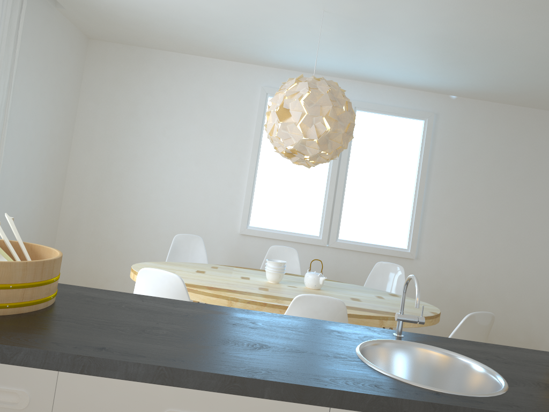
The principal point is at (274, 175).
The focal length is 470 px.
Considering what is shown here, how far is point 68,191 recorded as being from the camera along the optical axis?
16.3ft

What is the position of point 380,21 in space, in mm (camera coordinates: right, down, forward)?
(764, -1113, 3425)

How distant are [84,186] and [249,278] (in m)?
2.44

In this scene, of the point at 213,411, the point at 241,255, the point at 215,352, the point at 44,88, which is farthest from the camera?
the point at 241,255

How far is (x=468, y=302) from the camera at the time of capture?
5.09 m

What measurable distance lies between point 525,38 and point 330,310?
2427 millimetres

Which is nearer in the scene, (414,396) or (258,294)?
(414,396)

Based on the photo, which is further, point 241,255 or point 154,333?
point 241,255

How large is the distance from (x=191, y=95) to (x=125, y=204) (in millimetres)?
1341

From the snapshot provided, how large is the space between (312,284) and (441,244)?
7.52ft

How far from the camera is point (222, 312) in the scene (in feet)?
5.10

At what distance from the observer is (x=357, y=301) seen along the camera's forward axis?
3215 millimetres

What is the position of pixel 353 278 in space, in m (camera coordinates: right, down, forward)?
(0.84, 1.09, 5.05)

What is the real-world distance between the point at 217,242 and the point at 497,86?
126 inches

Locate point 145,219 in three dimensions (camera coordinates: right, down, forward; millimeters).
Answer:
(-1361, 458, 4988)

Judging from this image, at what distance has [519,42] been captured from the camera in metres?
3.43

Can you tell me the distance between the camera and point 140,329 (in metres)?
1.27

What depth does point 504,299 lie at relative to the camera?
201 inches

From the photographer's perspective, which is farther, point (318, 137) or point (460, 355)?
point (318, 137)

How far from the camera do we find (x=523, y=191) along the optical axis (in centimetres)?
515

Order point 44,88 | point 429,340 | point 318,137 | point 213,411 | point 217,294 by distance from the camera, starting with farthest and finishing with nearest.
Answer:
point 44,88 > point 318,137 > point 217,294 > point 429,340 > point 213,411

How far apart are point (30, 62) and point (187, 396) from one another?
3681 millimetres

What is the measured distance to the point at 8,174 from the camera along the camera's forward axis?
3.82 metres
